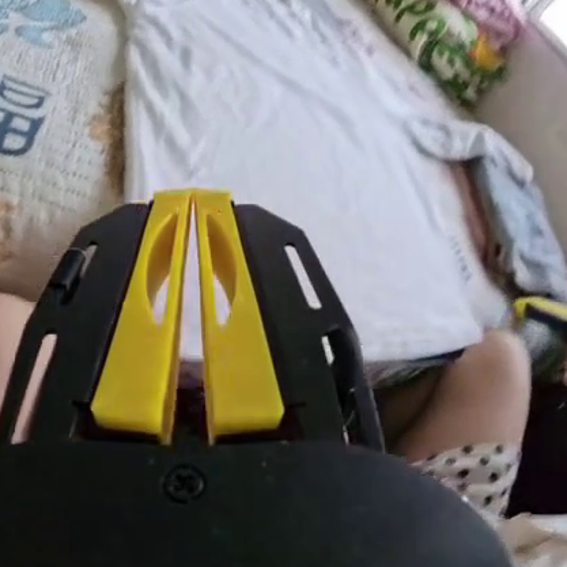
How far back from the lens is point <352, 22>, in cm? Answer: Estimated at 131.7 cm.
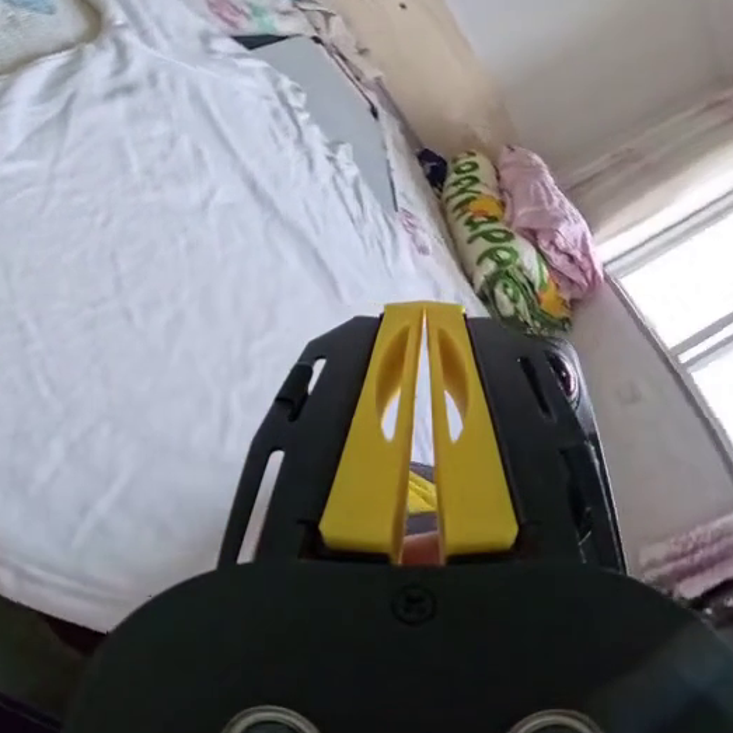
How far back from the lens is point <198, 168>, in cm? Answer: Estimated at 40.3 cm.
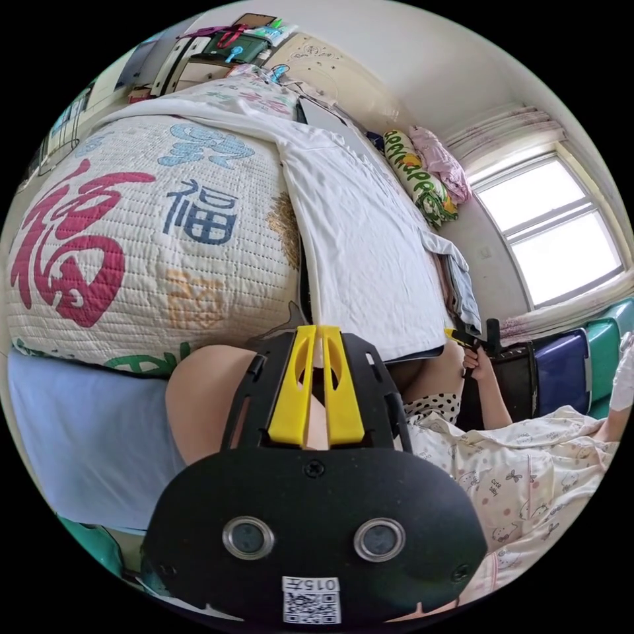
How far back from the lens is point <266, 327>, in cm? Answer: Estimated at 28.5 cm.
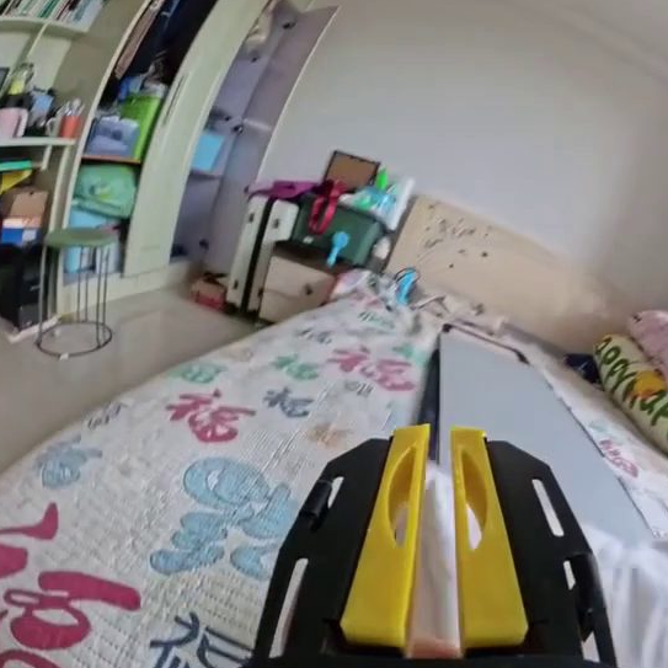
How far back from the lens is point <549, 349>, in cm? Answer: Estimated at 241.0 cm.
